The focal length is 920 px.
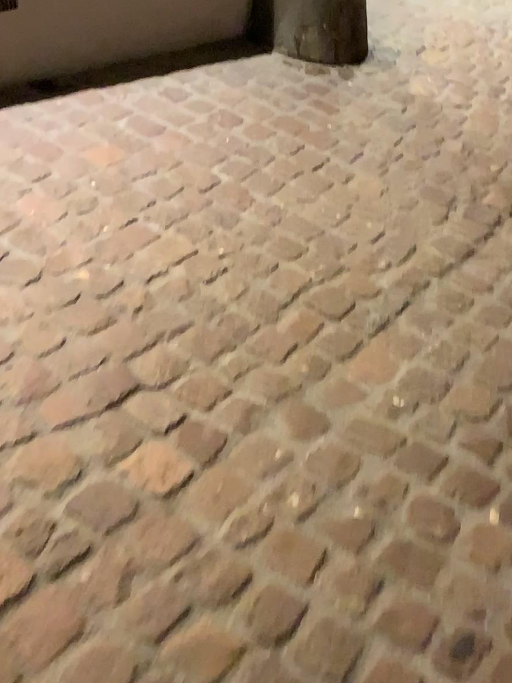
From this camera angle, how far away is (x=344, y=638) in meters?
1.41

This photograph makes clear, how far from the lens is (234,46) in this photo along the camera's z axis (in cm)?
310

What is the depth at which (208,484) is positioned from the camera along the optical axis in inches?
64.9

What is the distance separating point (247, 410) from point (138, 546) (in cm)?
37

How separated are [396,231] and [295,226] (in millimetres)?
265

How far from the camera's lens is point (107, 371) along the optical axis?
1845mm

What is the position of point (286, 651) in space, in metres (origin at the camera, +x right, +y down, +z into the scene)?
(0.05, 0.45, 1.39)

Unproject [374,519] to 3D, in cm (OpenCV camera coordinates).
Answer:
(20, 30, 160)

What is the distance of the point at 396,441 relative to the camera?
1756mm

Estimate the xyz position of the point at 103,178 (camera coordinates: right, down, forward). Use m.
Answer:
(-0.39, -0.42, 2.37)

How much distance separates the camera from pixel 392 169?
2608mm

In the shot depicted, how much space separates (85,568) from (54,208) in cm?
103

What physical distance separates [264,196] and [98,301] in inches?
24.3

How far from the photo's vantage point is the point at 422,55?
10.9 feet

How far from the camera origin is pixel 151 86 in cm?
280

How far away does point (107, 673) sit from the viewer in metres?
1.36
